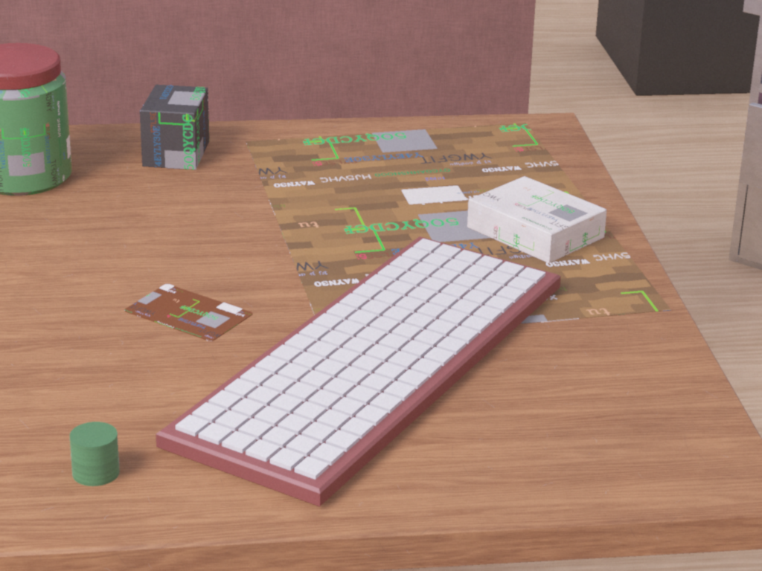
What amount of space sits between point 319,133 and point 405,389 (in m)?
0.507

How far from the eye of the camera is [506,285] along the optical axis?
1.352 m

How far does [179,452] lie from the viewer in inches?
45.23

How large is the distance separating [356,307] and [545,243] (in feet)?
0.629

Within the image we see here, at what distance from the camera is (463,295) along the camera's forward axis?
133.2cm

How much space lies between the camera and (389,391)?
47.23 inches

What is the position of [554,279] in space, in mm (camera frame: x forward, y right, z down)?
(1364, 137, -5)

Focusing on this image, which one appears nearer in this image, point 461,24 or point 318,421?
point 318,421

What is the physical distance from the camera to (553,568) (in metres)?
2.221

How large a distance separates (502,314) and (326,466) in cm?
25.0

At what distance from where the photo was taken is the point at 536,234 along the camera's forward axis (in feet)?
4.649

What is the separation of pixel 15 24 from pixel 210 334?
710 millimetres

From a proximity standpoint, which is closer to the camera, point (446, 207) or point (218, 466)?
point (218, 466)

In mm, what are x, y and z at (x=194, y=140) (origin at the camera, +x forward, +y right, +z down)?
(1556, -168, -131)

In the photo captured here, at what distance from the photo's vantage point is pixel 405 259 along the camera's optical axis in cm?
138.1

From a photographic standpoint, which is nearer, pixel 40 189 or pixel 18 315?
pixel 18 315

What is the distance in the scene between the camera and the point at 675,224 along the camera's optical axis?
123.79 inches
